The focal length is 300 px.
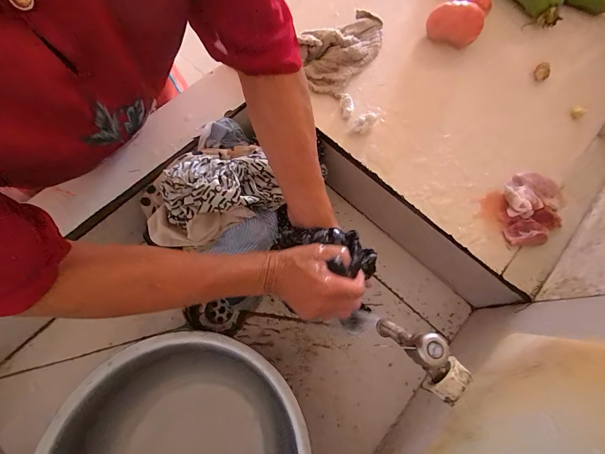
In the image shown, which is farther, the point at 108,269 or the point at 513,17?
the point at 513,17

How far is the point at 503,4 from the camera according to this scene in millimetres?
656

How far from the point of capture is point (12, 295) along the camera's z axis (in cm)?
22.0

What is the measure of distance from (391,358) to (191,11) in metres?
0.543

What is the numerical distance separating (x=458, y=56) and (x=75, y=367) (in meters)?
0.993

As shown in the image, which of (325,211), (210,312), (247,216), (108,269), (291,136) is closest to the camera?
(108,269)

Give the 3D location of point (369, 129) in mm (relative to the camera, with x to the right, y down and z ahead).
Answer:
(115, -167, 505)

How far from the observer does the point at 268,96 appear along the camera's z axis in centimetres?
34.0

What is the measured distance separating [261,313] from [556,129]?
0.654 metres

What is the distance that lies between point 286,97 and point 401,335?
28.8 cm

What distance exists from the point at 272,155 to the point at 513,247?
0.382 m

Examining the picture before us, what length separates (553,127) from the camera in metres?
0.567

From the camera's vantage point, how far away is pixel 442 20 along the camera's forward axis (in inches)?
22.91

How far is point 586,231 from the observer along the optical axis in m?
0.431

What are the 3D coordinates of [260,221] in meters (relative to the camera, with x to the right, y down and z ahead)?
(-0.068, -0.009, 0.474)

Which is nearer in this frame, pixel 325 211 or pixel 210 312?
pixel 325 211

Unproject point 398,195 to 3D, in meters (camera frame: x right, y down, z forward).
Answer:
(0.153, -0.051, 0.472)

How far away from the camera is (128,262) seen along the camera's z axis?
281mm

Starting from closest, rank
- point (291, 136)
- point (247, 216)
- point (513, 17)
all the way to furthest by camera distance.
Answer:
1. point (291, 136)
2. point (247, 216)
3. point (513, 17)

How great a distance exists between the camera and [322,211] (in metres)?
0.379

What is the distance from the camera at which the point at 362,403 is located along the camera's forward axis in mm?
485

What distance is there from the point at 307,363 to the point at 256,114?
405mm
